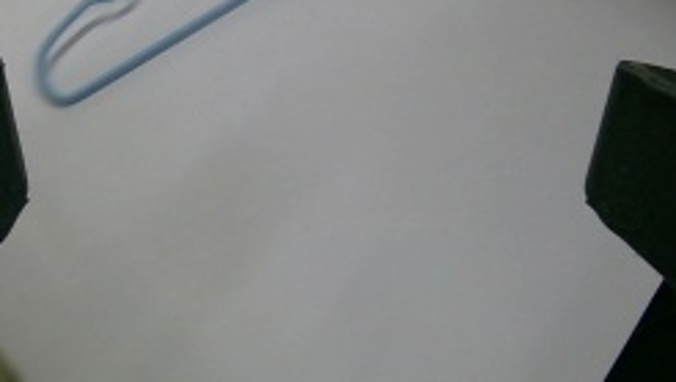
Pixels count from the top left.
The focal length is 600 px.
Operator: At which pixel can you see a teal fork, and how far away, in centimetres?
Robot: I can't find the teal fork in this picture.
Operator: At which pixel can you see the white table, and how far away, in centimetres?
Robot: (350,221), 26.3 cm
